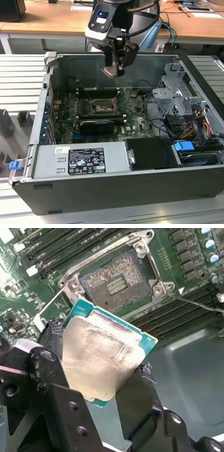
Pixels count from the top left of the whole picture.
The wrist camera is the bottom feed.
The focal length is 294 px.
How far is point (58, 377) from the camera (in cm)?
10.3
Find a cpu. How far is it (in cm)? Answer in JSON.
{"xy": [100, 355], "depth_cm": 14.5}
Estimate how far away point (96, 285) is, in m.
0.293
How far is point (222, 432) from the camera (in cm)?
21.1
